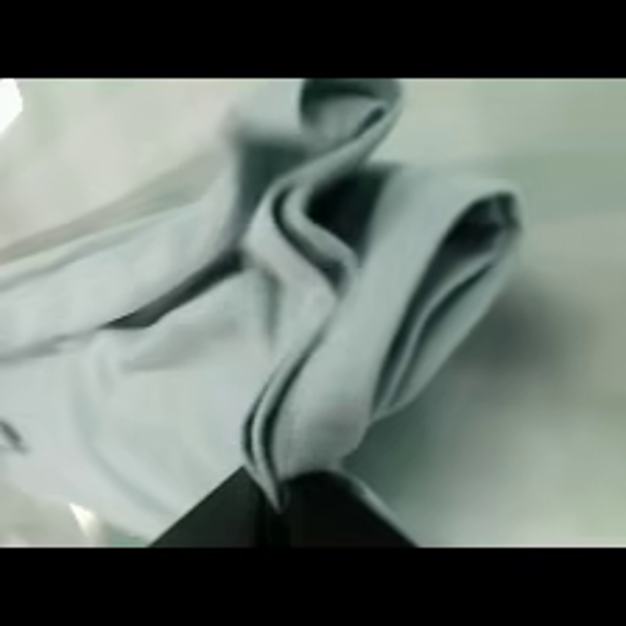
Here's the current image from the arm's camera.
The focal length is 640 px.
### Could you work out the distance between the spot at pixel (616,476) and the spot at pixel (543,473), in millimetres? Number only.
18

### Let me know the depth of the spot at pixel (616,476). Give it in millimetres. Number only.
155

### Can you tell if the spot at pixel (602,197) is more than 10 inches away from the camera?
no

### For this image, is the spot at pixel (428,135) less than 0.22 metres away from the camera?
yes

